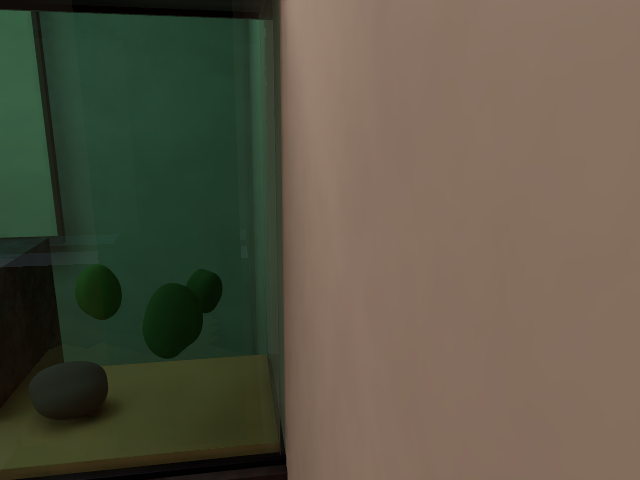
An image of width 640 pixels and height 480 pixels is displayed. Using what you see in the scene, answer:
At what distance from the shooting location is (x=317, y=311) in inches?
21.19

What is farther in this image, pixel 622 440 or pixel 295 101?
pixel 295 101

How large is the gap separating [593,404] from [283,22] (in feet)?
2.550

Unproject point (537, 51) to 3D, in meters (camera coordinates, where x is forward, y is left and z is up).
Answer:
(0.135, -0.059, 0.051)

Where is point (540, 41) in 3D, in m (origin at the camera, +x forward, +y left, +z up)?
(0.133, -0.059, 0.053)

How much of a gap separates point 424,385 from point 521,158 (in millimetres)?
124

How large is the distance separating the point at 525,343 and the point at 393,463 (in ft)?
0.545

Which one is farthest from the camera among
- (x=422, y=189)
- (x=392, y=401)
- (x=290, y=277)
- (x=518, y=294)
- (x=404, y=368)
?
(x=290, y=277)

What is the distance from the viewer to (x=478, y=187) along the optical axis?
17.0 cm

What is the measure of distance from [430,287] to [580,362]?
9.6cm

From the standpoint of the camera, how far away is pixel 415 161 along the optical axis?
9.01 inches

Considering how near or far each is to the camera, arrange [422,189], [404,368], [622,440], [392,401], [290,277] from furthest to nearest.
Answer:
[290,277] > [392,401] > [404,368] > [422,189] > [622,440]

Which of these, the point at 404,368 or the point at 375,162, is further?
the point at 375,162

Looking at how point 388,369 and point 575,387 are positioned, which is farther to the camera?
point 388,369

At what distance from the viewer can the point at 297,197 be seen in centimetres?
68.1

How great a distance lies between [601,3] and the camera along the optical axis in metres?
0.111

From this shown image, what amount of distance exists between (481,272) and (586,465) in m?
0.067

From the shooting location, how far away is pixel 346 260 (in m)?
0.384

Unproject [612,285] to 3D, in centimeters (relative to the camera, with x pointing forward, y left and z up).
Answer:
(11.0, -6.5, -1.0)

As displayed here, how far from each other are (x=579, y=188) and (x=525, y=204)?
0.91 inches

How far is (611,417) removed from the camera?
112 mm

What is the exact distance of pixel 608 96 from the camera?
0.110 m

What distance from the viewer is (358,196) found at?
339mm
